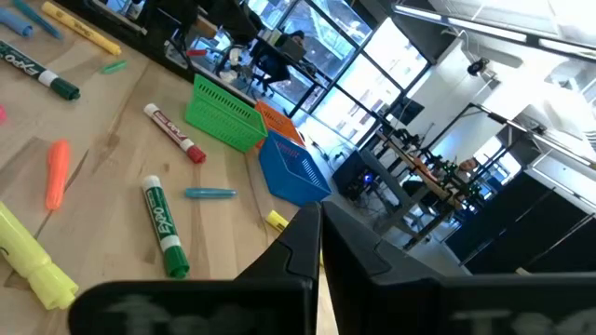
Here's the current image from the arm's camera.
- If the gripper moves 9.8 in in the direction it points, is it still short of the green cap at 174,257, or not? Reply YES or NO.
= NO
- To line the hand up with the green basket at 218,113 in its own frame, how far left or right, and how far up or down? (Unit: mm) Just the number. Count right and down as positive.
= (-144, 44)
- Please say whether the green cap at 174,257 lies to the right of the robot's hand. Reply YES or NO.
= NO
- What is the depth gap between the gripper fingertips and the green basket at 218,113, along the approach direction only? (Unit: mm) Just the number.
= 418
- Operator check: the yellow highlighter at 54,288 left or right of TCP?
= left
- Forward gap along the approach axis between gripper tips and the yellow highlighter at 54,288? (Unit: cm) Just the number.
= 5.1
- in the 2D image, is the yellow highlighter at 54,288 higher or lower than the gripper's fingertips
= lower
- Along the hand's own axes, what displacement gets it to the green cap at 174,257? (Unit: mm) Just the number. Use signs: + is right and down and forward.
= (-117, 113, 123)
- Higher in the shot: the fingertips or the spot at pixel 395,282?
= the fingertips
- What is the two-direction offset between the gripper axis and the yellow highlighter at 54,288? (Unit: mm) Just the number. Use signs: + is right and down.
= (-160, 82)
